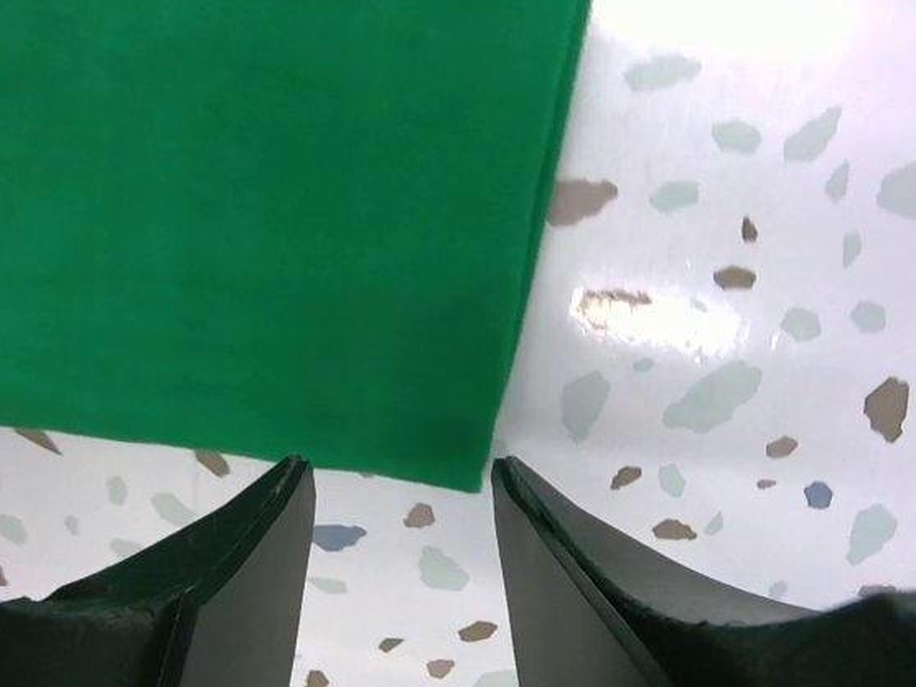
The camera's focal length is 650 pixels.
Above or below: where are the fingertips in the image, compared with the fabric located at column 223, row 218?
In the image, the fingertips are below the fabric located at column 223, row 218.

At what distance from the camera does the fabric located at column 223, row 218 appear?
About 16.9 cm from the camera.

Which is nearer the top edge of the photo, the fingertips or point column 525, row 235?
Point column 525, row 235 is closer to the top edge than the fingertips.

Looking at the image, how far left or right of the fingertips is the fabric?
4.7 cm left to line up with the fabric.

